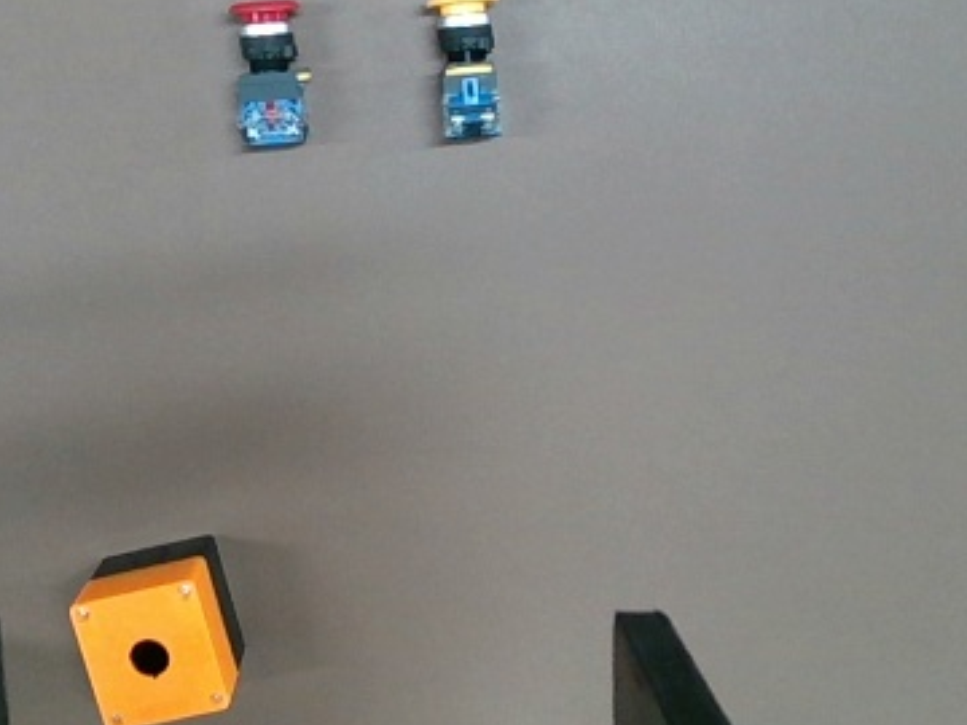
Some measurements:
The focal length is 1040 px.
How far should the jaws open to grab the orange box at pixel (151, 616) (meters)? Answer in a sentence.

The real width of the orange box at pixel (151, 616) is roughly 0.084 m.

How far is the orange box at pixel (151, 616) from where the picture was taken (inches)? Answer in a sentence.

From the viewpoint of this photo, the orange box at pixel (151, 616) is 22.3 in away.

